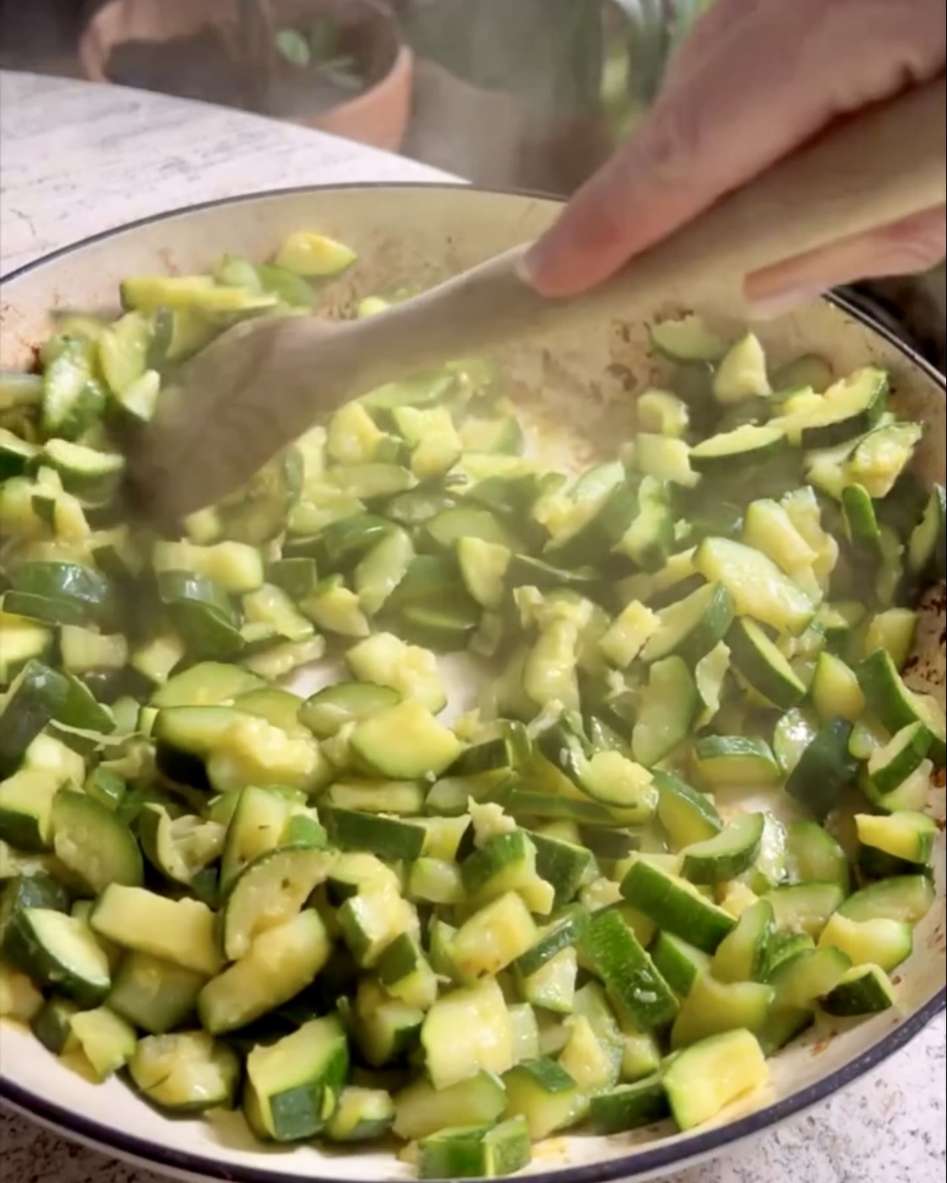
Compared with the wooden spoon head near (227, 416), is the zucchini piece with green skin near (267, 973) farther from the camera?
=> no
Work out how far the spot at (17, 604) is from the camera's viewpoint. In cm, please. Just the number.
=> 53.9
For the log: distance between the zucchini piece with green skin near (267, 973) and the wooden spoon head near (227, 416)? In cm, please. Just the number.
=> 17.5
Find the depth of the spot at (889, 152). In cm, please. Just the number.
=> 36.6
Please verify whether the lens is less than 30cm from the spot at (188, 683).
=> no
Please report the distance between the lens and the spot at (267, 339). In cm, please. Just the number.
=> 56.7
